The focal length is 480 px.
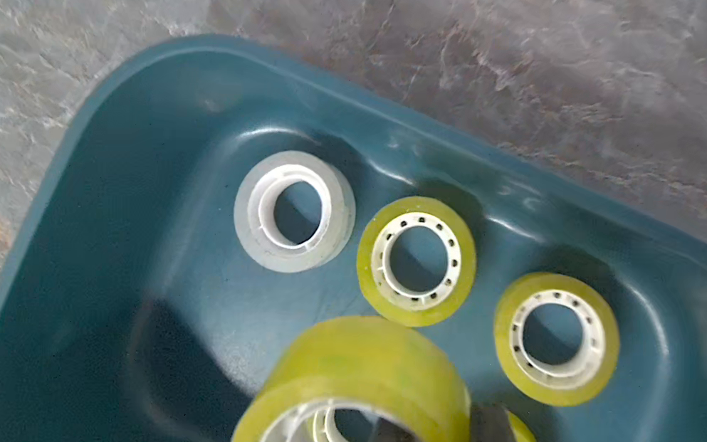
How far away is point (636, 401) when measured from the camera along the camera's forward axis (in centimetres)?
18.5

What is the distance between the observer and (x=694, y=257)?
0.453ft

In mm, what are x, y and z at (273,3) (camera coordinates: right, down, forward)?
(-36, -98, 233)

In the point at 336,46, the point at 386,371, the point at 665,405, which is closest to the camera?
the point at 386,371

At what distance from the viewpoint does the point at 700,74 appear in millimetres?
182

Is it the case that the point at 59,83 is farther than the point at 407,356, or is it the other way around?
the point at 59,83

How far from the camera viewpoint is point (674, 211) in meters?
0.185

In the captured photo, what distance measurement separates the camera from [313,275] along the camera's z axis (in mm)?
222

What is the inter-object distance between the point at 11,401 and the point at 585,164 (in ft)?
0.743

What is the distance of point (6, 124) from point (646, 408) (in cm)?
32.0

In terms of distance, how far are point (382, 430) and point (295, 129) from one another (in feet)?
0.520

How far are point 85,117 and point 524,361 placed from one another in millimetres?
178

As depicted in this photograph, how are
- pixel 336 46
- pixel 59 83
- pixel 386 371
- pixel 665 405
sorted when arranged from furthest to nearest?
pixel 59 83 > pixel 336 46 > pixel 665 405 > pixel 386 371

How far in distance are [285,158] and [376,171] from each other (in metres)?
0.039

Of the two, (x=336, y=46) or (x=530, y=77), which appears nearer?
(x=530, y=77)

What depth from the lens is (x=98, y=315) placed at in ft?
0.711

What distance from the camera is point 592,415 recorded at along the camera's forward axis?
190 mm

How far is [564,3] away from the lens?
19.7 cm

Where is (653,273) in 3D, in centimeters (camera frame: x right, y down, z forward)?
(12.2, 2.0, 17.8)

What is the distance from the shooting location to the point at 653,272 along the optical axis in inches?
6.98

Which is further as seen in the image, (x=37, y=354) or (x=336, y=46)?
(x=336, y=46)

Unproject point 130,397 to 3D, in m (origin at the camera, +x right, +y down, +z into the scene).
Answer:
(-0.089, 0.067, 0.225)

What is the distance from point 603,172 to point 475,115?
6.1 cm
